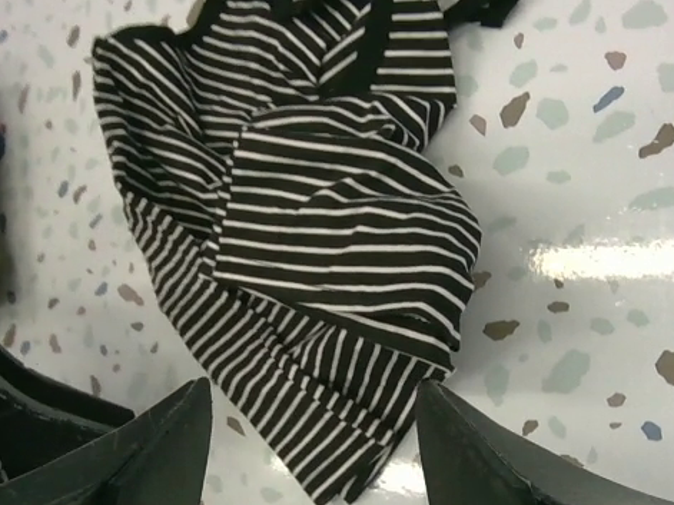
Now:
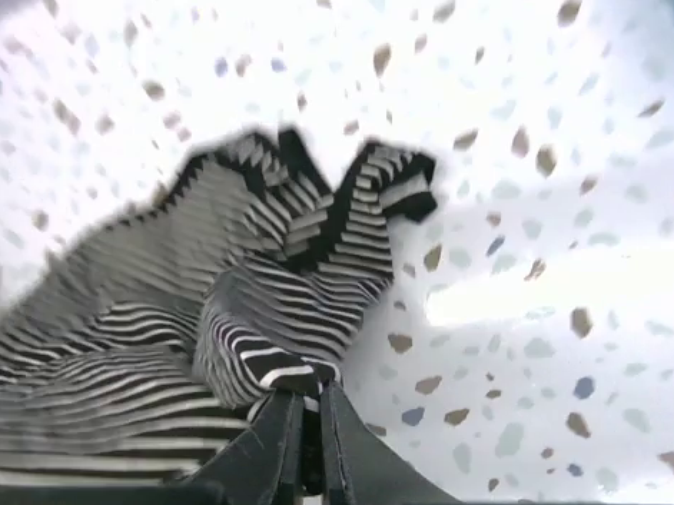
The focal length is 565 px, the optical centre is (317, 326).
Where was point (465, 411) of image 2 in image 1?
[514, 324]
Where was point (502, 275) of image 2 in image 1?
[610, 141]
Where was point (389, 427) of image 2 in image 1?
hidden
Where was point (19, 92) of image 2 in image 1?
out of view
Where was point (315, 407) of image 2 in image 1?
on the gripper
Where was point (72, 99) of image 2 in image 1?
out of view
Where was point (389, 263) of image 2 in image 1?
[453, 111]
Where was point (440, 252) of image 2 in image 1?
[525, 102]
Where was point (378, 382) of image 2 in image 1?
hidden
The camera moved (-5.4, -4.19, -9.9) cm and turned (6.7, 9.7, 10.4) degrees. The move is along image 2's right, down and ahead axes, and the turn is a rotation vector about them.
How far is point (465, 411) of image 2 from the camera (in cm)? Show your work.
Same point in image 1: (514, 324)
Lens distortion: small
Without the rotation = (514, 324) rotated by (-6.7, -9.7, -10.4) degrees = (415, 363)
Parallax in x = 415 − 465 = -50 px
Pixels from centre = 415 − 317 = 98 px
Depth = (focal length × move right − pixels from centre × move ahead) ÷ parallax = (565 × (-5.4) − 98 × (-9.9)) ÷ (-50) = (-3051 − (-970.2)) ÷ (-50) = -2080.8 ÷ (-50) = 41.6 cm
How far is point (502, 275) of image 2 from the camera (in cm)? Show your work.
Same point in image 1: (610, 141)
Lens distortion: small
Without the rotation = (610, 141) rotated by (-6.7, -9.7, -10.4) degrees = (462, 184)
Parallax in y = 184 − 275 = -91 px
Pixels from centre = 184 − 326 = -142 px
Depth = (focal length × move down − pixels from centre × move ahead) ÷ parallax = (565 × (-4.19) − (-142) × (-9.9)) ÷ (-91) = (-2367.35 − 1405.8) ÷ (-91) = -3773.15 ÷ (-91) = 41.5 cm
